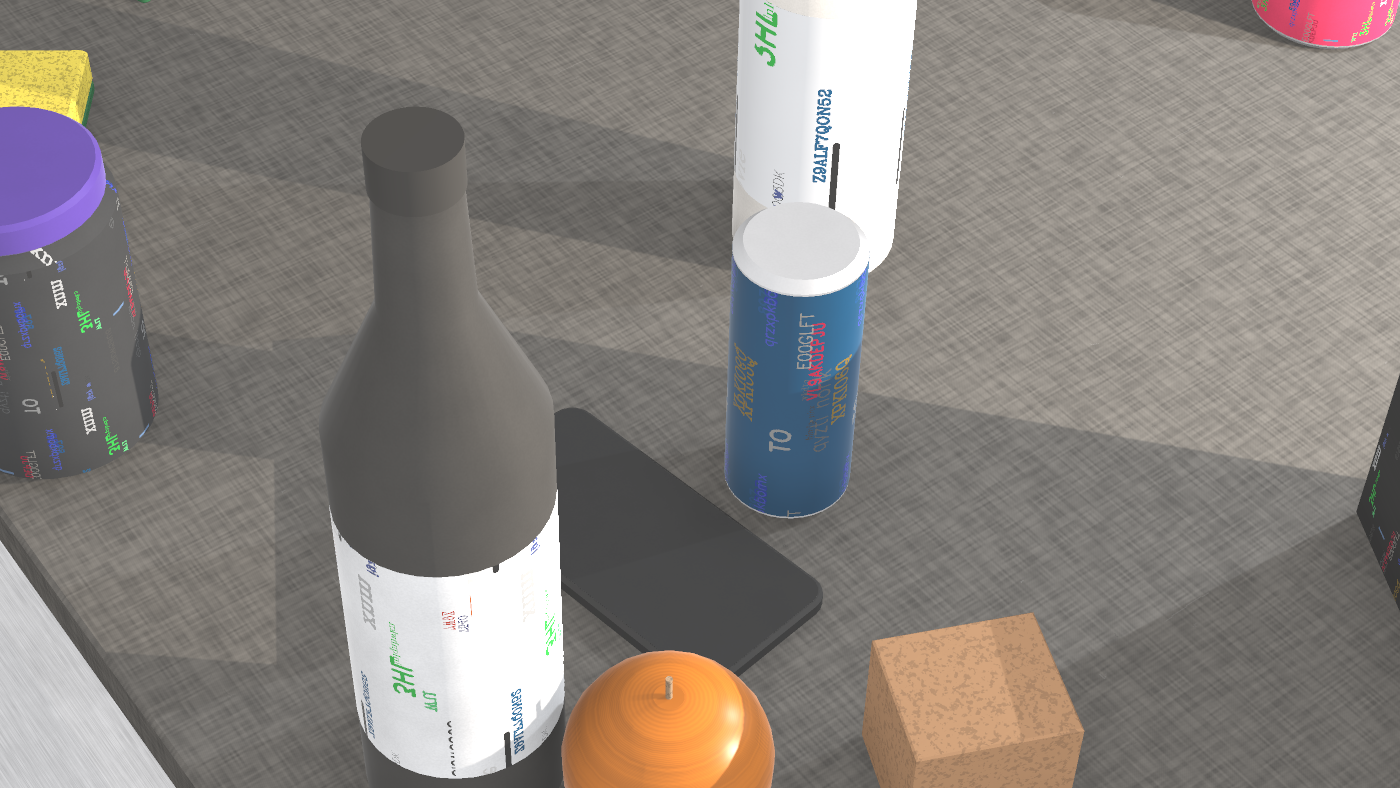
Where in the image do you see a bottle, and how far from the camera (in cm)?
(443, 494), 74.9 cm

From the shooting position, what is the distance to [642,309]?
3.560 feet

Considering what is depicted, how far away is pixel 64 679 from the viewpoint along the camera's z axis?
209.3 cm

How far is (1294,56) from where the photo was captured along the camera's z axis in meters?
1.227

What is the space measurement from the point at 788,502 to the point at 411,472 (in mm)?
271

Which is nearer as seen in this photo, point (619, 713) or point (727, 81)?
point (619, 713)

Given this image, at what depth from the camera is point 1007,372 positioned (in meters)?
1.061

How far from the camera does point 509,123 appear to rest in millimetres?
1178

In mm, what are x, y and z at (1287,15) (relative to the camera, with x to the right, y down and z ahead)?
(300, -193, 1224)

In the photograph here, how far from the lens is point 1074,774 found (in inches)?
34.22

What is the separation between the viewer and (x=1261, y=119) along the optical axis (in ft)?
3.905

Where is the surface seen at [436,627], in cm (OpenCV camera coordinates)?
(-8.7, 7.7, 79.3)

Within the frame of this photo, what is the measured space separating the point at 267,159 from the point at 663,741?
0.445m

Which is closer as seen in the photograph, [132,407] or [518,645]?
[518,645]

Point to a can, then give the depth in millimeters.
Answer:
[794,357], 926 millimeters

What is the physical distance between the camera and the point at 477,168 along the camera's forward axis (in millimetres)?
1153

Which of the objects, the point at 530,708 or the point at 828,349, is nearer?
the point at 530,708

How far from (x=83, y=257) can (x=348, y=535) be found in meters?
0.220

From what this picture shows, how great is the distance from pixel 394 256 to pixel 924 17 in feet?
1.952
